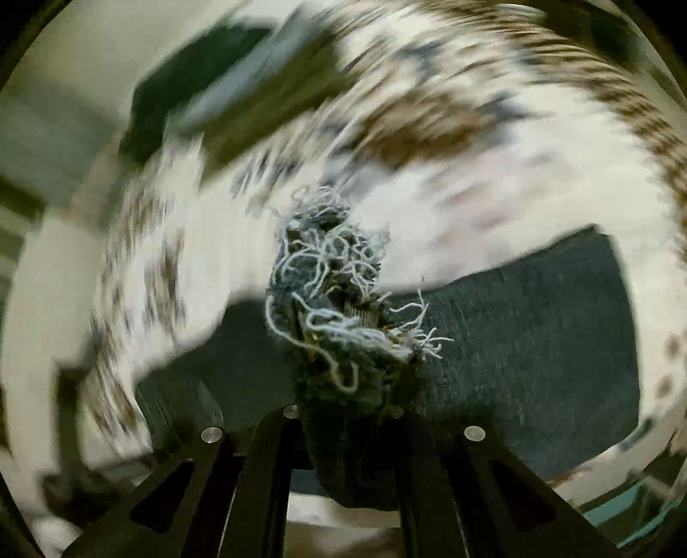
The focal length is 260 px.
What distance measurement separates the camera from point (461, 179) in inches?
8.84

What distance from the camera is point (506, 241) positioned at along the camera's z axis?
0.643 feet

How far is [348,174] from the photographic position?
0.280 meters

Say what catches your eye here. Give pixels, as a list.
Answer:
- frayed hem [335, 279]

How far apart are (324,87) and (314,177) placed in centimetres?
18.7

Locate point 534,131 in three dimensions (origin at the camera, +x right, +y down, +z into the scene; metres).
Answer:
(0.215, -0.178, 0.194)

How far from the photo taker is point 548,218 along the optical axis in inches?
7.11

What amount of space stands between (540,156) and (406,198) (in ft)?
0.531

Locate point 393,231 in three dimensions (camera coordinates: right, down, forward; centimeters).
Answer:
(4.9, -5.6, 24.4)

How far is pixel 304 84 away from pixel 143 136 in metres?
1.322

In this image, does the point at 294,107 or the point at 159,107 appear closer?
the point at 294,107

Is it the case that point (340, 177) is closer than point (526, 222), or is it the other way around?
point (526, 222)

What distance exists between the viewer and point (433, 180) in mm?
237

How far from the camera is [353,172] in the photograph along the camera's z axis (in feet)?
0.911

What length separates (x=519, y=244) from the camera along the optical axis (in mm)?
190

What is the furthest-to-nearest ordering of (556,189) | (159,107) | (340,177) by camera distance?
(159,107) > (340,177) > (556,189)

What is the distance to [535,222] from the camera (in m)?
0.186

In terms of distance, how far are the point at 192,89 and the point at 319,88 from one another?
1.131 meters
